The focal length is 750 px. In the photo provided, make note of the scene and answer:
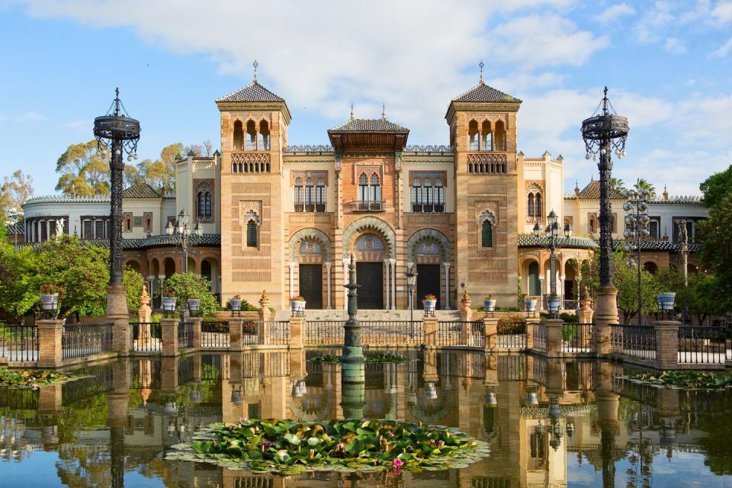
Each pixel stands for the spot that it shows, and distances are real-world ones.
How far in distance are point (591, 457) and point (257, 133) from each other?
34.9 m

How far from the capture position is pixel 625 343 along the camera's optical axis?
798 inches

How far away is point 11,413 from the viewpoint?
37.6ft

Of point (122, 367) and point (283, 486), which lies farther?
point (122, 367)

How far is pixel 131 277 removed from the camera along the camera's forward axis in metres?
33.9

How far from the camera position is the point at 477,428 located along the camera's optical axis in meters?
10.1

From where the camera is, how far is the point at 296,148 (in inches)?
1678

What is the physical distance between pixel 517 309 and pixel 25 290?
23.7m

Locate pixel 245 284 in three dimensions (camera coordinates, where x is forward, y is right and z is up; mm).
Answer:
(40406, -6497, -2166)

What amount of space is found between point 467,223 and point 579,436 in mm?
31685

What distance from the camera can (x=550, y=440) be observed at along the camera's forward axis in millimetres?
9375

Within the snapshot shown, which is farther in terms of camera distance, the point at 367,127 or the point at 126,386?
the point at 367,127

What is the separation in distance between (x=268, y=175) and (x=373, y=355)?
873 inches

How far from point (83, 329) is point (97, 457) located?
481 inches

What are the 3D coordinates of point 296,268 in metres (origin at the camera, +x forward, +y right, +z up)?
(42.06, -3.93, -1.40)

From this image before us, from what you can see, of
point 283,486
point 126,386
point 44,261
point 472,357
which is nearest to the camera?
point 283,486

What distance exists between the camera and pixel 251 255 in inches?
1602

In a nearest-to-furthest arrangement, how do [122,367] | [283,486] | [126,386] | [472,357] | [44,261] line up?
[283,486], [126,386], [122,367], [472,357], [44,261]

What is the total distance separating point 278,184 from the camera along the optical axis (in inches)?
1608

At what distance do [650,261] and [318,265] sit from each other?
20906mm

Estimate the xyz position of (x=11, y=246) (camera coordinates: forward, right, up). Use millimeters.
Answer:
(36344, -17235, -130)

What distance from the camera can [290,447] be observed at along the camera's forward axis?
8250 mm

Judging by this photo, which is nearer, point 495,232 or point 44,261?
point 44,261
